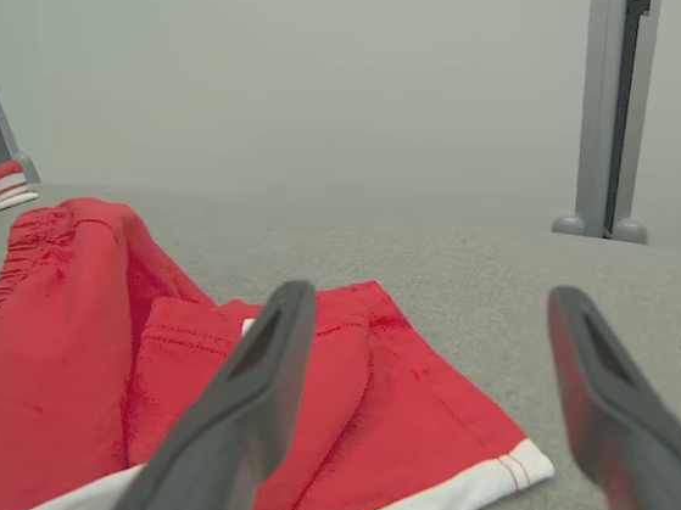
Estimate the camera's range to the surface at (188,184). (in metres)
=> 0.961 metres.
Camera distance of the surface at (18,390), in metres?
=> 0.205 metres.
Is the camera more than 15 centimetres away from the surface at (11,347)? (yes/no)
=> Yes.
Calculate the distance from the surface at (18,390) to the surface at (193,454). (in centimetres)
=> 15.6 centimetres.
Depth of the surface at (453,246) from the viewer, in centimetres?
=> 40.0 centimetres.
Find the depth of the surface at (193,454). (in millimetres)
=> 74 millimetres.
